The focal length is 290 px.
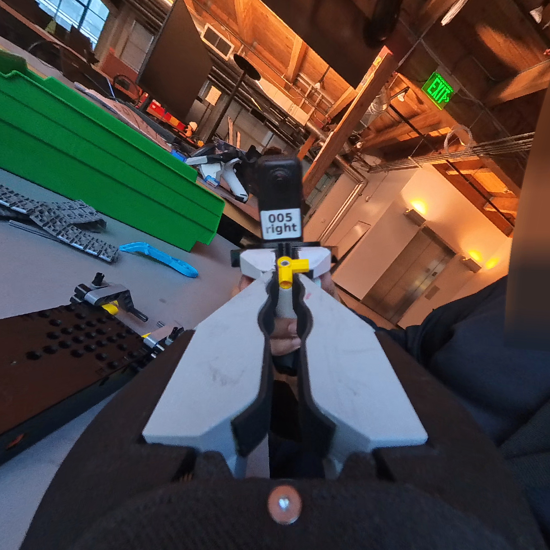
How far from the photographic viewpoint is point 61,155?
363 mm

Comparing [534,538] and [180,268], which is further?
[180,268]

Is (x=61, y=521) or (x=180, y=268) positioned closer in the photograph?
(x=61, y=521)

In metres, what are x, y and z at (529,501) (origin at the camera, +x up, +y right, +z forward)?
(-0.145, 0.162, 0.163)

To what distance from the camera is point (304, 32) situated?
3802mm

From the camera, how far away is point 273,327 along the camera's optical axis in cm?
11.3

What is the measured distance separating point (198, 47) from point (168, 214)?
1325 mm

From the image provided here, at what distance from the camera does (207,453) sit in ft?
0.189

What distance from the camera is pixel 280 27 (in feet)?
16.371

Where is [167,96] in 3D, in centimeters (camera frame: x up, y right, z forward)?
(76.6, -47.1, 138.1)

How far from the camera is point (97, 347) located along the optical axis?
16.5cm

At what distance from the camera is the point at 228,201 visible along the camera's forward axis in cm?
72.2

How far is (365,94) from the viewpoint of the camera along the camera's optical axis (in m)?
3.593

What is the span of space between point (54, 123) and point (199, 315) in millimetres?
263

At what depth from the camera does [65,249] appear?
11.19 inches

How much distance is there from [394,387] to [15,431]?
5.49 inches

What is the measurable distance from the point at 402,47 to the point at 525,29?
1.089 m

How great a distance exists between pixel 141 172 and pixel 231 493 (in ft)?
1.386

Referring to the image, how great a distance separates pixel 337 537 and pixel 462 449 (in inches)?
1.35

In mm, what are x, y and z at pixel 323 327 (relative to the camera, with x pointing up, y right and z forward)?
(-19, 16, 95)
